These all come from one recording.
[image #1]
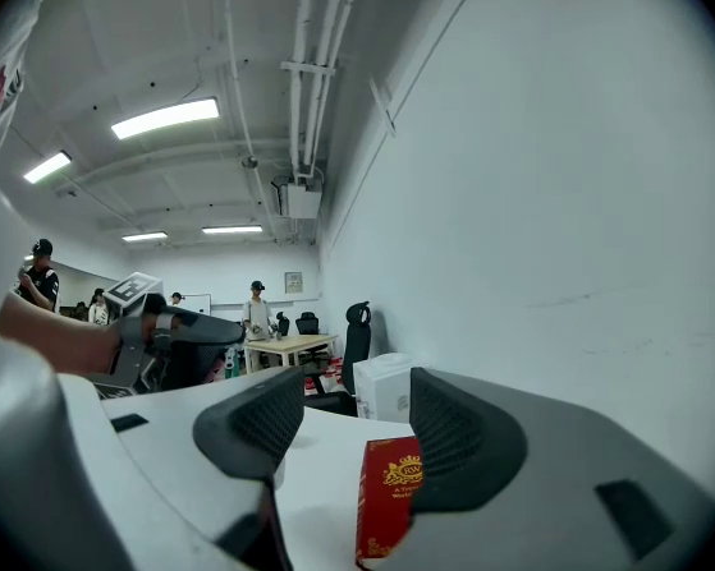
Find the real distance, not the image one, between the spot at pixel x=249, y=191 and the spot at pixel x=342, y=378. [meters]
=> 3.54
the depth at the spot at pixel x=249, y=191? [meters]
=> 3.10
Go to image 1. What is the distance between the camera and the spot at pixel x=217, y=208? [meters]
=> 3.40
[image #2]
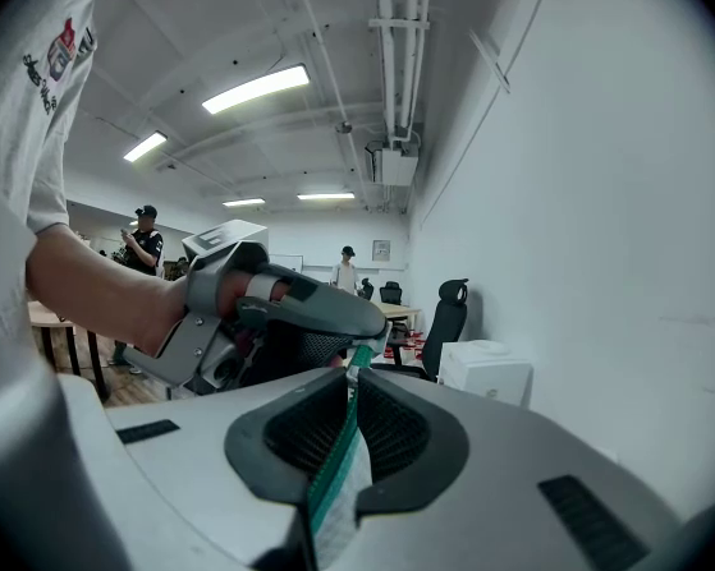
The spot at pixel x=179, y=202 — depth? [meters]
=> 3.54
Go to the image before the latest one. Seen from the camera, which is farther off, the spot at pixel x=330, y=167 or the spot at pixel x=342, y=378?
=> spot at pixel x=330, y=167
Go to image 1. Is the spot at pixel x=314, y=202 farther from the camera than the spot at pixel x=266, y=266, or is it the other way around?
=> spot at pixel x=266, y=266
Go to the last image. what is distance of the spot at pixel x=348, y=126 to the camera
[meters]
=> 1.81
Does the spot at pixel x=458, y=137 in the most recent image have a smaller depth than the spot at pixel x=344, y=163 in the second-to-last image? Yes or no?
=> Yes
